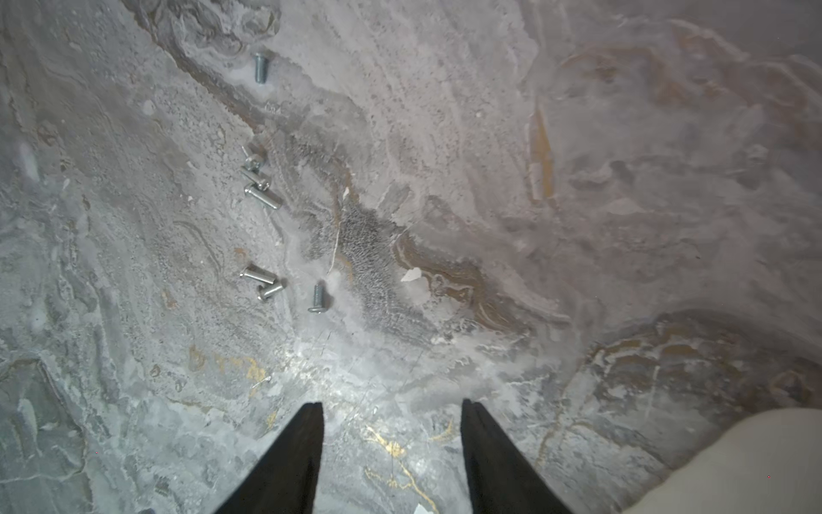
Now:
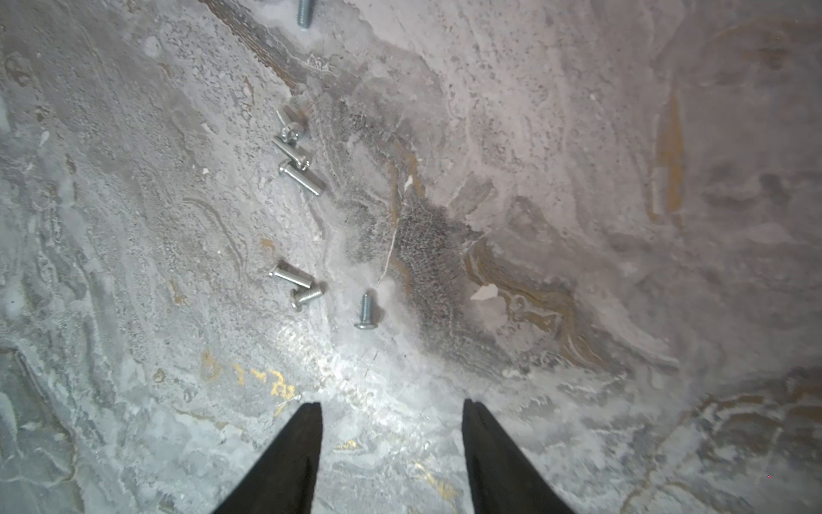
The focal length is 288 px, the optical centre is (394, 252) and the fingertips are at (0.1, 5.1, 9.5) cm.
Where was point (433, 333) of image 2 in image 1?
[373, 313]
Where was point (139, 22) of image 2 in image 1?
[138, 90]
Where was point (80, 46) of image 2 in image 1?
[94, 112]
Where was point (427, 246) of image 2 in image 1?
[363, 241]
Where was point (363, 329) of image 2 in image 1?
[317, 314]
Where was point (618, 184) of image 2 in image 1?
[505, 179]
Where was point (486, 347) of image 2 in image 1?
[416, 320]
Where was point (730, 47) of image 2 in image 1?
[574, 70]
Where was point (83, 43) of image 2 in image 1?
[96, 109]
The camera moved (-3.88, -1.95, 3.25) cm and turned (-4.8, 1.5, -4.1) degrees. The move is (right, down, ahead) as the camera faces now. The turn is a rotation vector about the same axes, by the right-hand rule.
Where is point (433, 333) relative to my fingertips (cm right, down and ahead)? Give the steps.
Same point in image 1: (373, 313)
Lens distortion: small
With the camera's turn undone = (373, 313) rotated by (4.8, -1.5, 4.1) degrees = (362, 286)
Parallax in x = 362 - 433 = -71 px
Pixels from centre = 362 - 394 = -32 px
Depth = (focal length * move right - pixels from centre * move ahead) / parallax = (288 * (-3.88) - (-32) * 3.25) / (-71) = (-1117.44 - (-104)) / (-71) = -1013.44 / (-71) = 14.3 cm
Right of the camera ~ 1.9 cm
Down from the camera ~ 3.8 cm
From the fingertips = (right, down, depth) - fingertips = (1.9, 3.8, 14.3) - (0.1, 5.1, 9.5) = (1.8, -1.3, 4.8) cm
Between the fingers? no
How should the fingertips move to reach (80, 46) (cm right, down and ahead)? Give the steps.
Same point in image 1: (94, 112)
Lens distortion: small
With the camera's turn undone = (94, 112) rotated by (4.8, -1.5, 4.1) degrees = (75, 53)
Parallax in y = 53 - 46 = 7 px, too small to triangulate
Depth by eye ~ 16.5 cm
Right of the camera ~ -18.1 cm
Down from the camera ~ -11.1 cm
From the fingertips = (right, down, depth) - fingertips = (-18.1, -11.1, 16.5) - (0.1, 5.1, 9.5) = (-18.2, -16.2, 7.0) cm
Between the fingers? no
